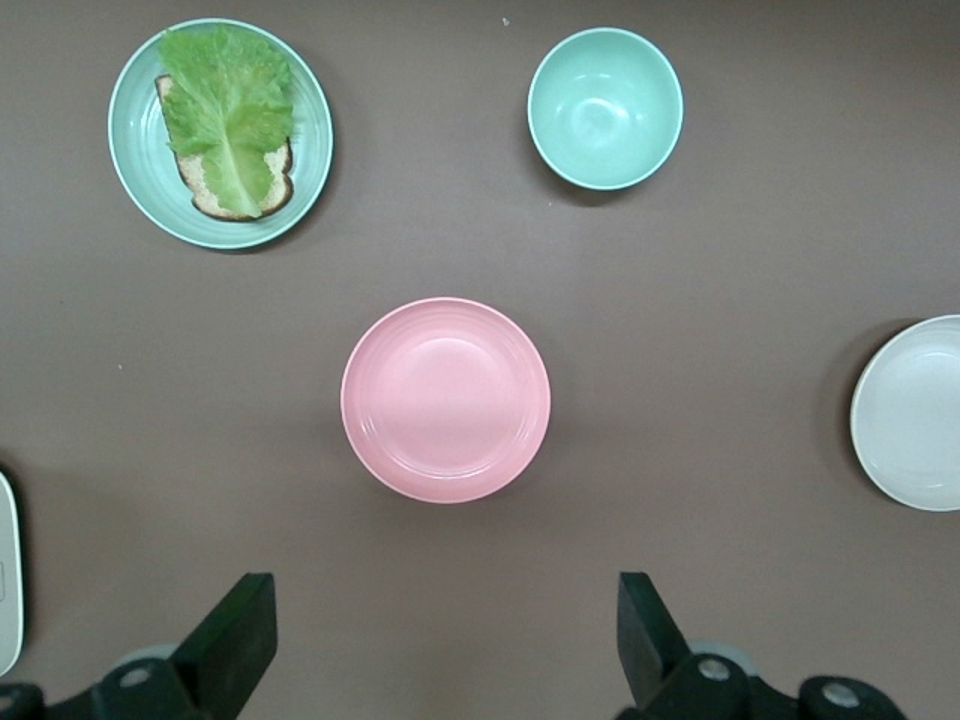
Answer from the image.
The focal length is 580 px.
Which half, top or bottom, does the light blue plate at (144, 164) occupy after the frame is given a three-quarter turn clockwise?
bottom
A hand reaching in from which edge of the photo is more likely to knock the light blue plate at (144, 164), right or left?
left
